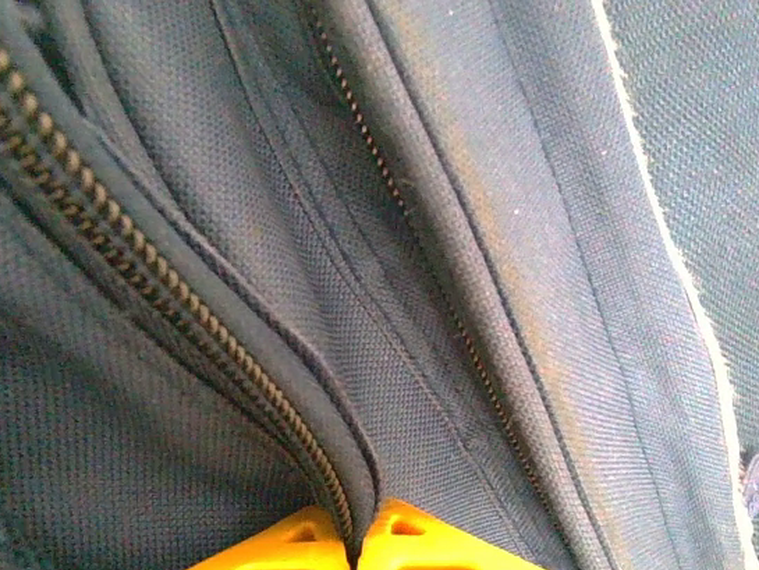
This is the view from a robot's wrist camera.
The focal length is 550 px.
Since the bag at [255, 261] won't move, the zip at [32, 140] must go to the right in the image to meet it.
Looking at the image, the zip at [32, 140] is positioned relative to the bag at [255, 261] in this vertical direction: up.
